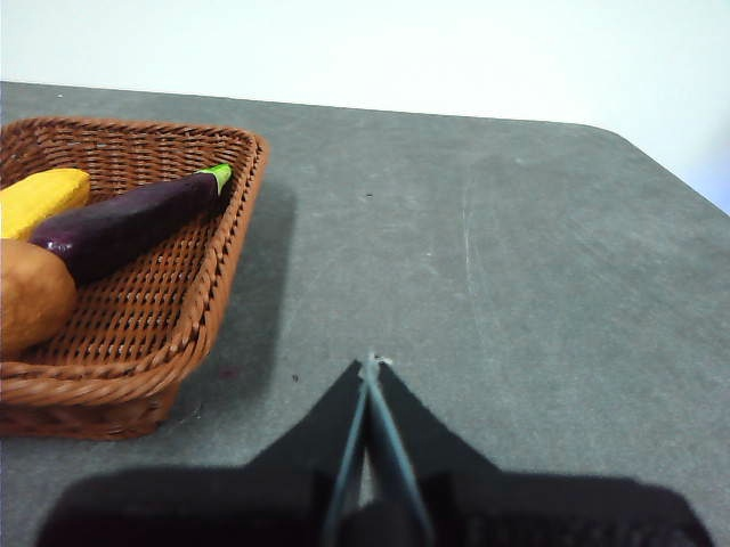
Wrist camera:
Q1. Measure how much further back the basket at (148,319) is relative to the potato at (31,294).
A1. ~0.068 metres

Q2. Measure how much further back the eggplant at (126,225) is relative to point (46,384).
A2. ~0.123 metres

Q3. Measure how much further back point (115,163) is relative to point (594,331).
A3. ~0.059 metres

